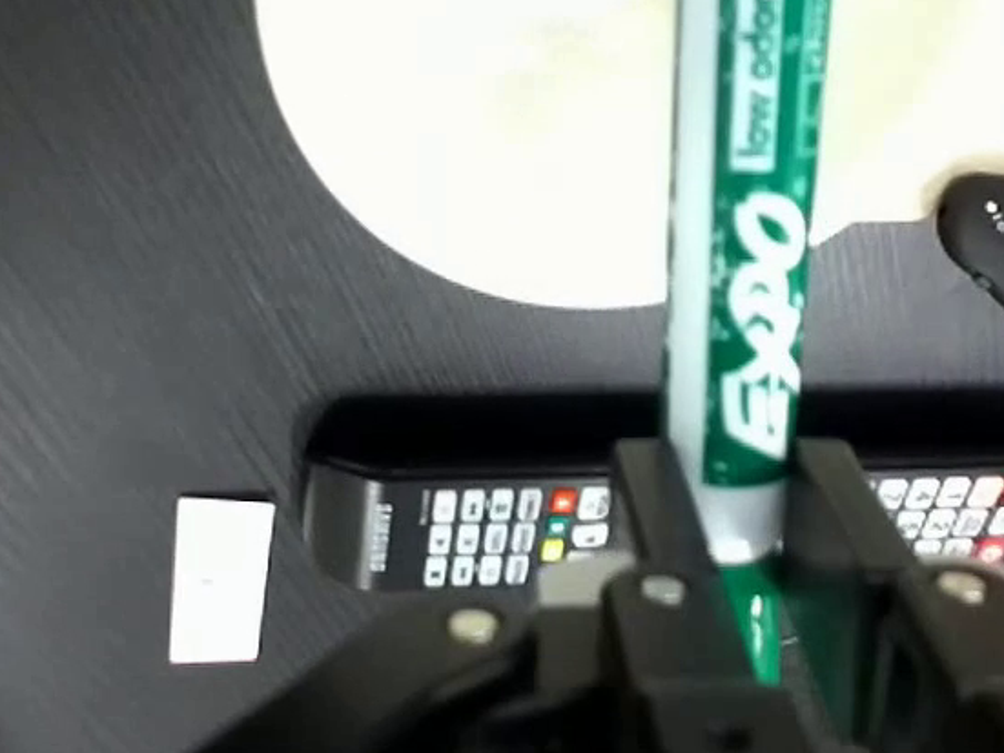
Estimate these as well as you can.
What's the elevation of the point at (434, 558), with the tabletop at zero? It's 0.024 m up.
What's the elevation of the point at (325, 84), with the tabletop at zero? Its height is 0.051 m.
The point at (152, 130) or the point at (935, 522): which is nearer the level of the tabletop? The point at (152, 130) is lower.
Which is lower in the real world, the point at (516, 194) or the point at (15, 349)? It's the point at (15, 349).
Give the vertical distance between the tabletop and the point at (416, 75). It's 0.029 m up.
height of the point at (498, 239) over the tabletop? Its height is 0.052 m.
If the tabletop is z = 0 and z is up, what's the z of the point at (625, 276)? It's 0.052 m up.
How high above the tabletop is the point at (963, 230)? Its height is 0.016 m.
